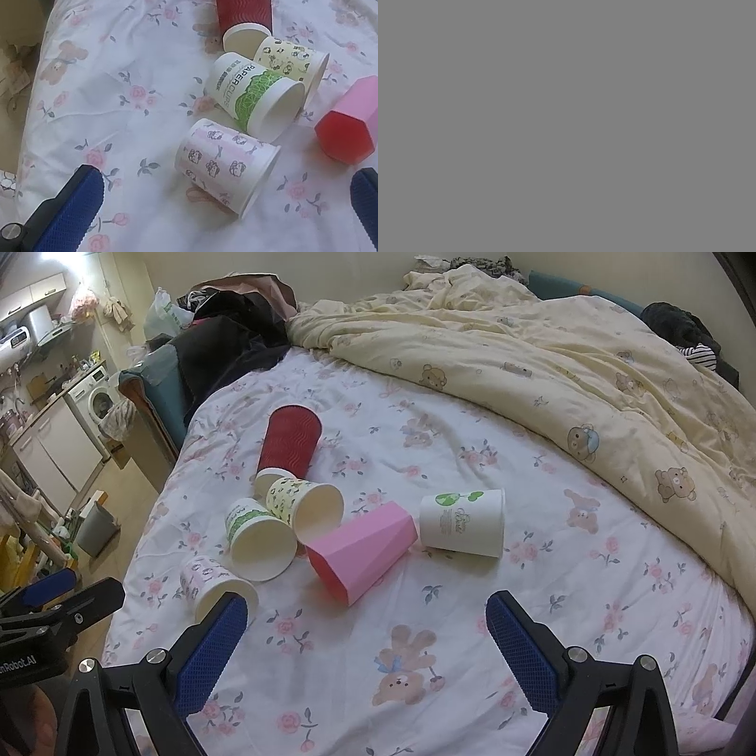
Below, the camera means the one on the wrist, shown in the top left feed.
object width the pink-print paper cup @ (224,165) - 7.3cm
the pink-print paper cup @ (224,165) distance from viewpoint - 21.7cm
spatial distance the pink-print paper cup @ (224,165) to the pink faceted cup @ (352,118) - 13.2cm
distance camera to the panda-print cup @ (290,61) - 30.1cm
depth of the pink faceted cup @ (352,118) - 25.9cm
